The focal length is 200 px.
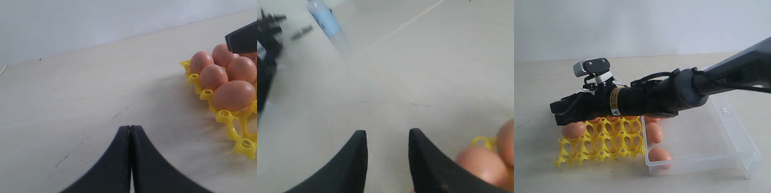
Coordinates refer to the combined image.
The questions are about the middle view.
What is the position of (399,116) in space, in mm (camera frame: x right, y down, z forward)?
(25, 48, 342)

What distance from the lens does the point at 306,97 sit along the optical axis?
564mm

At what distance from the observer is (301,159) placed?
1.193 feet

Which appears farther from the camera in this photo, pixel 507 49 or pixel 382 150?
pixel 507 49

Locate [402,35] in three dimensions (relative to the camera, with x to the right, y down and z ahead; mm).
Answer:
(55, -160, 602)

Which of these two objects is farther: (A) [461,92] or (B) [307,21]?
(B) [307,21]

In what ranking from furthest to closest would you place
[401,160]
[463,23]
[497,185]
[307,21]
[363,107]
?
[307,21] → [463,23] → [363,107] → [401,160] → [497,185]

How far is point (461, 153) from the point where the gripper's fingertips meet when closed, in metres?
0.08

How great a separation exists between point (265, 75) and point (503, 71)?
898mm

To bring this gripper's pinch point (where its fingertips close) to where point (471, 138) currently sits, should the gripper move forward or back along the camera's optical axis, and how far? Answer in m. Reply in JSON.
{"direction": "forward", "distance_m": 0.135}

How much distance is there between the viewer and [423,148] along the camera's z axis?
0.09 m

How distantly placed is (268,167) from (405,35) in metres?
0.47

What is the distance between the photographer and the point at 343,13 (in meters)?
1.35

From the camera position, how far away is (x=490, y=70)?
33.2 centimetres

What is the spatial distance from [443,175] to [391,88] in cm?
34.8

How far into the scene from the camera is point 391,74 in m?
0.46

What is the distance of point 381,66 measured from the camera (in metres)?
0.51

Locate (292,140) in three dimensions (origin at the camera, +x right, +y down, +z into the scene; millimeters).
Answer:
(-196, 109, 424)

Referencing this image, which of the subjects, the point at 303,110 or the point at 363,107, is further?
the point at 303,110

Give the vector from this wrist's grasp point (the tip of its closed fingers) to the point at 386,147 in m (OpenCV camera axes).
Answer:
(0.001, 0.057, 0.181)

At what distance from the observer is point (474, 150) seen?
16.5cm

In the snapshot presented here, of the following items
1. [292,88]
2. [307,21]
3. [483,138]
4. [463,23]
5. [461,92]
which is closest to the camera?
[483,138]

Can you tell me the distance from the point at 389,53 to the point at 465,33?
0.645 ft

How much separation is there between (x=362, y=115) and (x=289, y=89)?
40.2cm

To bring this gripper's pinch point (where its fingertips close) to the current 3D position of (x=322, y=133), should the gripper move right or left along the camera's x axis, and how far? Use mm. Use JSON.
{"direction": "left", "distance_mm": 126}

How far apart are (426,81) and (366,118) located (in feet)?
0.45

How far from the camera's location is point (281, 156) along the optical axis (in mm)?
397
